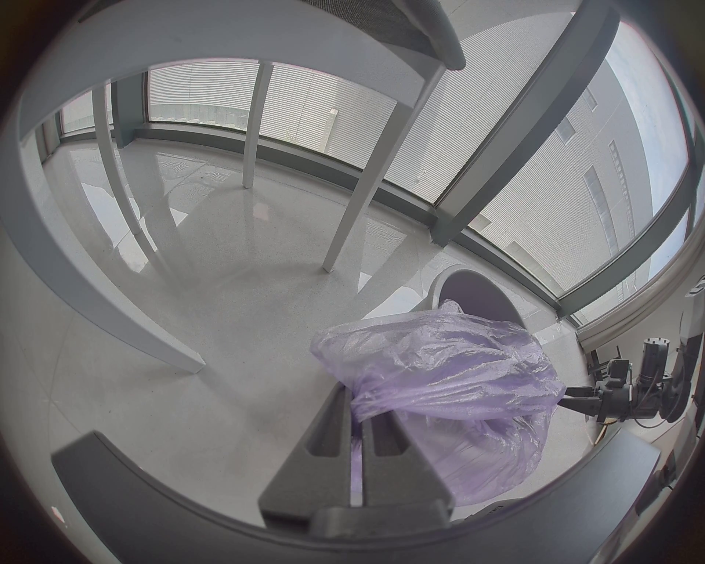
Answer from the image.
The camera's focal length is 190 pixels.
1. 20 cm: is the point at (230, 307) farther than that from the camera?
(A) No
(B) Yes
B
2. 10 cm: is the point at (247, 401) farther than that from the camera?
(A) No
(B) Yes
B
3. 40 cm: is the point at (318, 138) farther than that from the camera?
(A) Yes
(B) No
A
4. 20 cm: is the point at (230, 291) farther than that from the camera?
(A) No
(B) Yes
B
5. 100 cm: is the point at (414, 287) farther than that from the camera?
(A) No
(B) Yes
A
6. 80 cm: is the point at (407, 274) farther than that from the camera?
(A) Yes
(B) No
B
